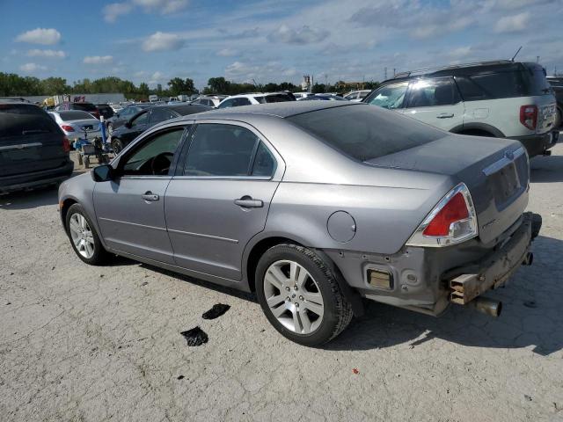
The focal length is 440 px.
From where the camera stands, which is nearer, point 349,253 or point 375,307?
point 349,253

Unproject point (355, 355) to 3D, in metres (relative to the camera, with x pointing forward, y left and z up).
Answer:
(3.00, -0.50, -0.98)

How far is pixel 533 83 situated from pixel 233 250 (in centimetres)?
621

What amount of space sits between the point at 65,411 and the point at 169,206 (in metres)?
1.68

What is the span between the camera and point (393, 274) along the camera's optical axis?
8.48 ft

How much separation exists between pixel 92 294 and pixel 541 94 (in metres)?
7.13

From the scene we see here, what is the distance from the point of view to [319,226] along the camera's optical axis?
2775mm

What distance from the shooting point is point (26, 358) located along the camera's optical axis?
3.31m

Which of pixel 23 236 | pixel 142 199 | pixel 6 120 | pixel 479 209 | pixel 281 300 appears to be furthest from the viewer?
pixel 6 120

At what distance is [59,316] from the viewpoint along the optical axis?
3920mm

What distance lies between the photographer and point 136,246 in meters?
4.26

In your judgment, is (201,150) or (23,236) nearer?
(201,150)

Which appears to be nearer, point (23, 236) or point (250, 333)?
point (250, 333)

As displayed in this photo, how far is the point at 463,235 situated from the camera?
8.20 ft

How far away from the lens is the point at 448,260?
8.34 ft

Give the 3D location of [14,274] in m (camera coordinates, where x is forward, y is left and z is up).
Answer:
(5.01, 3.01, -0.72)

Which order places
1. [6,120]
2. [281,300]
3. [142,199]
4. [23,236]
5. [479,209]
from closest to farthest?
[479,209] → [281,300] → [142,199] → [23,236] → [6,120]

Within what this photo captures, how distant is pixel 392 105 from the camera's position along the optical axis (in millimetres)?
8398

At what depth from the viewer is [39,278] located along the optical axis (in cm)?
484

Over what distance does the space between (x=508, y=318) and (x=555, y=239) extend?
188cm

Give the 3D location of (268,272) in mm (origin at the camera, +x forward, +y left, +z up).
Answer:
(3152, 91, -441)

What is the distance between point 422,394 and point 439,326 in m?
0.80

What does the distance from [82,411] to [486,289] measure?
2554mm
